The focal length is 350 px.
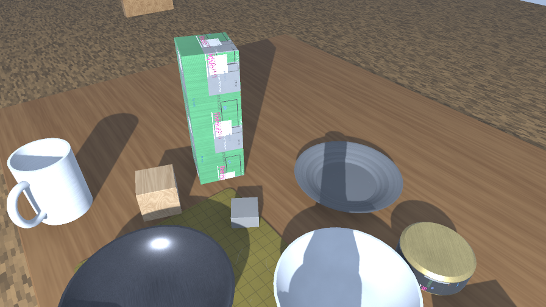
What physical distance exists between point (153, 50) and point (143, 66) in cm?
28.0

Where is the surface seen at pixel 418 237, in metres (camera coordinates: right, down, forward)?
(0.175, 0.102, 0.417)

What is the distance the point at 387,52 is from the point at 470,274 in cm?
241.4

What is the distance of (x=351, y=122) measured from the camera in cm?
67.8

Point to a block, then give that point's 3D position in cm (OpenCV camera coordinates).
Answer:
(244, 212), at (-3.8, 7.9, 46.0)

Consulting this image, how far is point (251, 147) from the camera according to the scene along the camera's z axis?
0.611 m

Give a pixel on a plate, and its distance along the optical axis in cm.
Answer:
[348, 176], 54.8 cm

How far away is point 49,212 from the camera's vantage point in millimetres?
452

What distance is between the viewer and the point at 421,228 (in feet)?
1.408

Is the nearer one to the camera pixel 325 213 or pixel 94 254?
pixel 94 254

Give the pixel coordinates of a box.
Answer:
(212, 103)

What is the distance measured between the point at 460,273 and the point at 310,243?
0.167 meters

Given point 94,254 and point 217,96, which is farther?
point 217,96

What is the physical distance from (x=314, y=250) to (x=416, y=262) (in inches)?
4.53

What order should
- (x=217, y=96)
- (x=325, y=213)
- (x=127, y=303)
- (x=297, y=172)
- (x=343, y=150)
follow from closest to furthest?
(x=127, y=303) → (x=217, y=96) → (x=325, y=213) → (x=297, y=172) → (x=343, y=150)

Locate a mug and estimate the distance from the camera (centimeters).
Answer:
[48, 185], 42.8 centimeters

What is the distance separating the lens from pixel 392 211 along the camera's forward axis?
1.633 ft

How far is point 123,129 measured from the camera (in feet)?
2.122

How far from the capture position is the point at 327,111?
2.332 ft

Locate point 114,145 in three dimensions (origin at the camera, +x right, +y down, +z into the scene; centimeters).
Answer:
(-27.9, -1.4, 60.8)

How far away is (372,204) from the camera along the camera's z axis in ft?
1.607
